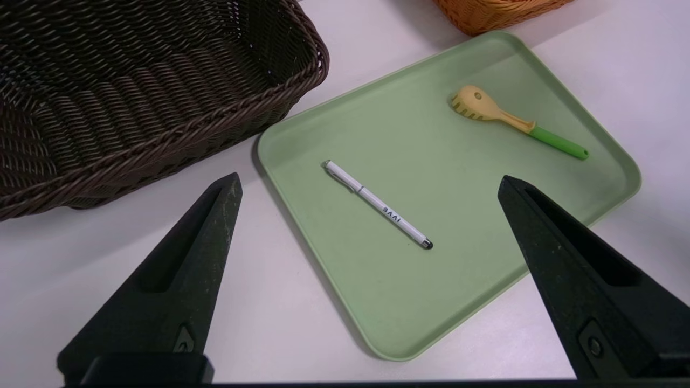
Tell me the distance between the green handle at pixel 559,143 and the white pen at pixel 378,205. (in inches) Estimated: 9.3in.
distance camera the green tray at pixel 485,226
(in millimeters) 368mm.
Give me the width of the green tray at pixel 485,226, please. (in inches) Probably around 10.7in.
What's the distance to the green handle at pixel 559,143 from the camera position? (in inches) The green handle at pixel 559,143 sits about 16.1in away.
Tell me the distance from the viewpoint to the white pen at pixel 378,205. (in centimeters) 35.8cm.
